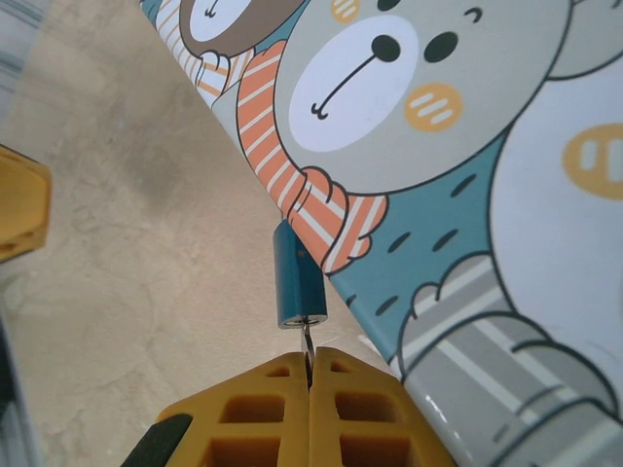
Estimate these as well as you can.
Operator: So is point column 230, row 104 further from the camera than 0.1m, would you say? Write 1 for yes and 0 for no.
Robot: 0
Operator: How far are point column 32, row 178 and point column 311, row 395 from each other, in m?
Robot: They're about 0.123m apart.
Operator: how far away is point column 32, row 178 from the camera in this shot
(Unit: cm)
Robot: Looks like 13.1cm.
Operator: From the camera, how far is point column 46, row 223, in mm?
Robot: Approximately 136mm.
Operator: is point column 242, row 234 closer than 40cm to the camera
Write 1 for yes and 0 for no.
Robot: 1
